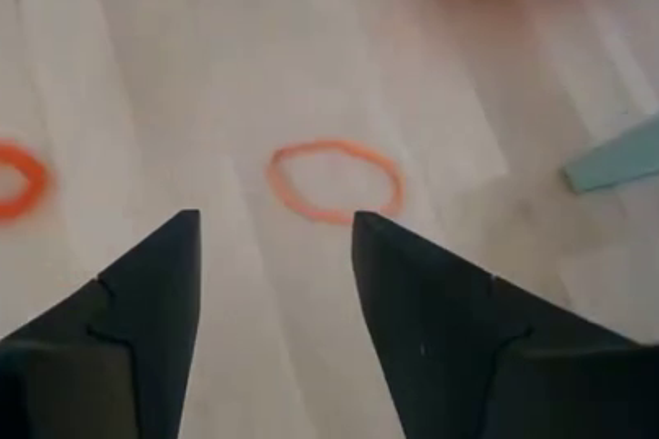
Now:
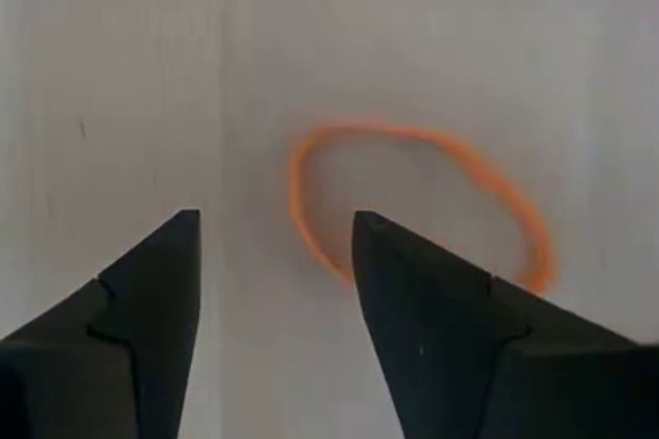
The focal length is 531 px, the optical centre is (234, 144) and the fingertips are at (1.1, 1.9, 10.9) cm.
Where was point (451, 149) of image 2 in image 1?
[340, 145]
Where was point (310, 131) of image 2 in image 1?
[272, 152]
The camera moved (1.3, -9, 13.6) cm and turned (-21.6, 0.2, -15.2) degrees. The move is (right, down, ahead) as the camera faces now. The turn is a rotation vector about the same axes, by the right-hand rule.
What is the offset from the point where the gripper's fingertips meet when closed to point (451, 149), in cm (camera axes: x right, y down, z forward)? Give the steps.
In image 1: (340, 145)
Lens distortion: small
With the camera's turn undone = (340, 145) rotated by (21.6, -0.2, 15.2) degrees = (368, -32)
Shift in y = -32 - 149 = -181 px
Pixels from centre = -32 - 144 = -176 px
Depth = (focal length * move down - pixels from centre * move ahead) / shift = (531 * (-9) - (-176) * 13.6) / (-181) = (-4779 - (-2393.6)) / (-181) = -2385.4 / (-181) = 13.2 cm
Right of the camera = (x - centre x) * depth / focal length = (451 - 234) * 13.2 / 531 = 5.4 cm
Down from the camera = (y - centre y) * depth / focal length = (149 - 144) * 13.2 / 531 = 0.1 cm
From the fingertips = (right, down, depth) - fingertips = (5.4, 0.1, 13.2) - (1.1, 1.9, 10.9) = (4.3, -1.8, 2.3) cm
Between the fingers? no
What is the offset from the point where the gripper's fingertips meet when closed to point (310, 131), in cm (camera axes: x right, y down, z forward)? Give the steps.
In image 1: (272, 152)
Lens distortion: small
With the camera's turn undone = (272, 152) rotated by (21.6, -0.2, 15.2) degrees = (297, -44)
Shift in y = -44 - 131 = -175 px
Pixels from centre = -44 - 144 = -188 px
Depth = (focal length * move down - pixels from centre * move ahead) / shift = (531 * (-9) - (-188) * 13.6) / (-175) = (-4779 - (-2556.8)) / (-175) = -2222.2 / (-175) = 12.7 cm
Right of the camera = (x - centre x) * depth / focal length = (310 - 234) * 12.7 / 531 = 1.8 cm
Down from the camera = (y - centre y) * depth / focal length = (131 - 144) * 12.7 / 531 = -0.3 cm
From the fingertips = (right, down, depth) - fingertips = (1.8, -0.3, 12.7) - (1.1, 1.9, 10.9) = (0.7, -2.2, 1.8) cm
Between the fingers? no
